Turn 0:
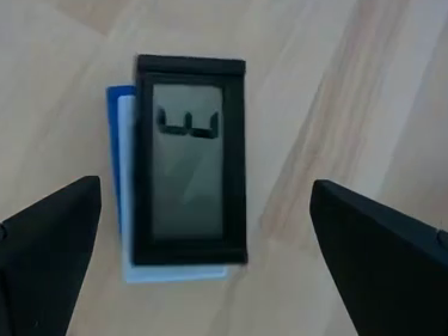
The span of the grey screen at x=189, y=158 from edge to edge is 22 millimetres.
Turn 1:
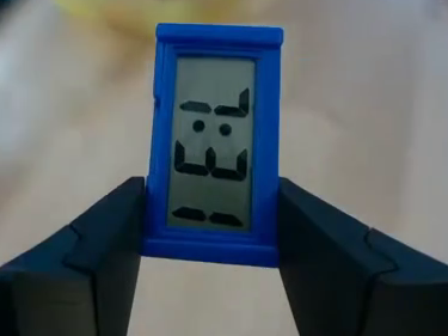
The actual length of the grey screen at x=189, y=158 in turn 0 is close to 47 millimetres.
